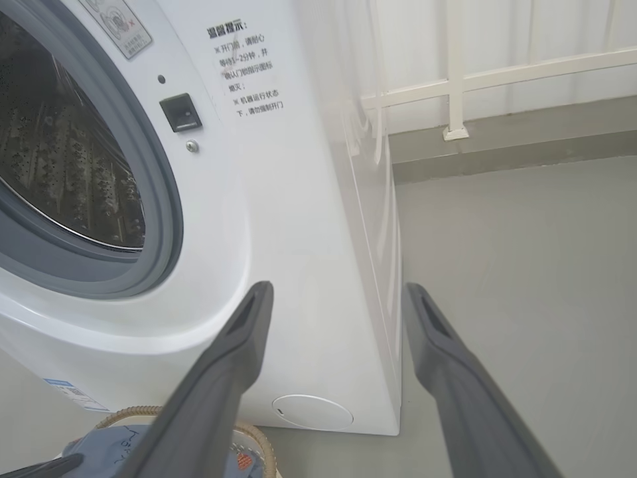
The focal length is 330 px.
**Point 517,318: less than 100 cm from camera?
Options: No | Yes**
Yes

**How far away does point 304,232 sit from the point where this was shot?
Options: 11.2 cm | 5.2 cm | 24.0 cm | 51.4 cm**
24.0 cm

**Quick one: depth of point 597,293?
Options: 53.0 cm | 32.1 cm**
53.0 cm

